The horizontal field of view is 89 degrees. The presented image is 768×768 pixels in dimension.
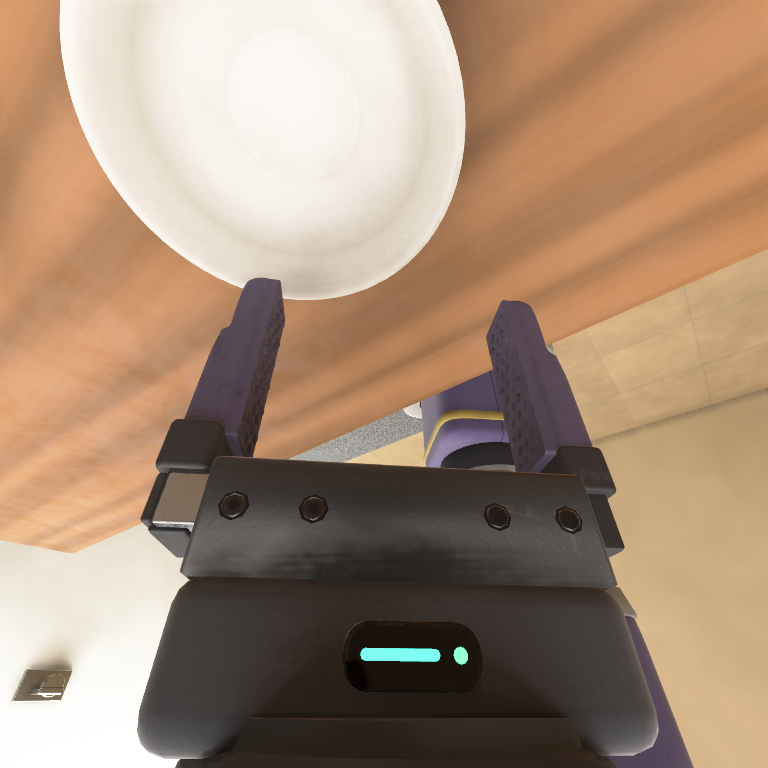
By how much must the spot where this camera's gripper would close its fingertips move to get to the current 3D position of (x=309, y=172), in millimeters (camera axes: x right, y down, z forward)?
(-32, -59, 27)

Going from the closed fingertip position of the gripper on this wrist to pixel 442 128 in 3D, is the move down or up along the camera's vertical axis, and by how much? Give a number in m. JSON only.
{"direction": "up", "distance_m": 0.052}

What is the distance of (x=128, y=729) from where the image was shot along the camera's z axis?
1.68 metres

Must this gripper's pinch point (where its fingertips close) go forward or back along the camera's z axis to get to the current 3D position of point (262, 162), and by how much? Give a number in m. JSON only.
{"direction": "forward", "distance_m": 0.023}

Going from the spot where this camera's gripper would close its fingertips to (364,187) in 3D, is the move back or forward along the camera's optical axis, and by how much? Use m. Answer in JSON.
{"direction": "forward", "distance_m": 0.026}

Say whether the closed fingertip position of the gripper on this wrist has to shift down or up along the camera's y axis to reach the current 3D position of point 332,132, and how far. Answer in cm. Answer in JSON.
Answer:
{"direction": "up", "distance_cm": 6.8}

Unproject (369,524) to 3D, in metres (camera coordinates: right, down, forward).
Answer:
(-0.002, 0.023, 0.065)

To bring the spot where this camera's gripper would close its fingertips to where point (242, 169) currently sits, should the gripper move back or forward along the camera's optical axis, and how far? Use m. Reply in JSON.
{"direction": "forward", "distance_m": 0.023}

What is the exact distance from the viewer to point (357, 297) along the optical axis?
21.3 centimetres

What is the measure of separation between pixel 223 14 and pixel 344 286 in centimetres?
8.7

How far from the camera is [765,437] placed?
62.98 inches

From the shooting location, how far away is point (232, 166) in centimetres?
14.9

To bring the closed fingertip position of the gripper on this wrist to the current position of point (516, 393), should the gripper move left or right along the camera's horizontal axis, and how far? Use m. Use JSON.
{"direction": "right", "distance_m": 0.034}

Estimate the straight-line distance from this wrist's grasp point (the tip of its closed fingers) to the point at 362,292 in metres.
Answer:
0.09

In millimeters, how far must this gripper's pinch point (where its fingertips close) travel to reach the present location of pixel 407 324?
102

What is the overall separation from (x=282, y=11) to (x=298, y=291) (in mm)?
84

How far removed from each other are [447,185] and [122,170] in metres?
0.10

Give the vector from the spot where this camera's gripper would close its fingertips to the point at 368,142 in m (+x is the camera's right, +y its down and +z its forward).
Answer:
(-0.008, -0.064, 0.016)

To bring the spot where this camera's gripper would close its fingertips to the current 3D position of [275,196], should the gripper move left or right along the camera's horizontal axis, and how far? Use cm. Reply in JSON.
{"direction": "left", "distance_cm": 4.6}

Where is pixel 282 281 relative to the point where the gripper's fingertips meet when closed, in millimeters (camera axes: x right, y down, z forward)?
(-43, -17, 30)
